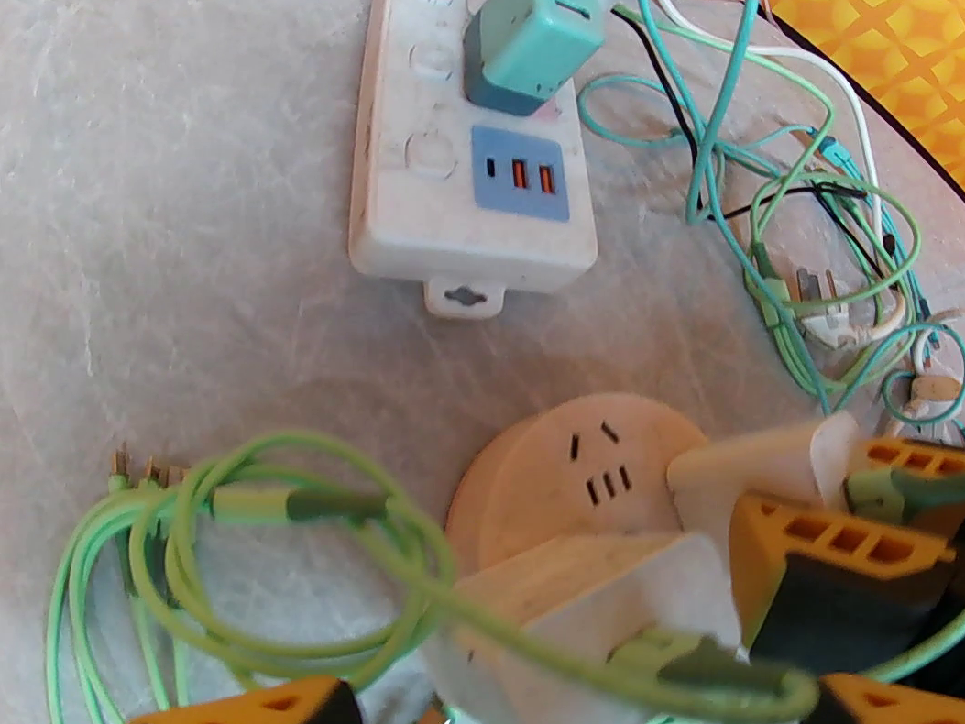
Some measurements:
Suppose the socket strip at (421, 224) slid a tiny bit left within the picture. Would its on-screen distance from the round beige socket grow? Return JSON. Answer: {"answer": "yes"}
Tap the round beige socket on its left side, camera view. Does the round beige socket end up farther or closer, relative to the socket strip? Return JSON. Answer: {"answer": "farther"}
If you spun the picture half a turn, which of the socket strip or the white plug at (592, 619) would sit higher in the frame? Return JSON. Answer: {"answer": "the white plug"}
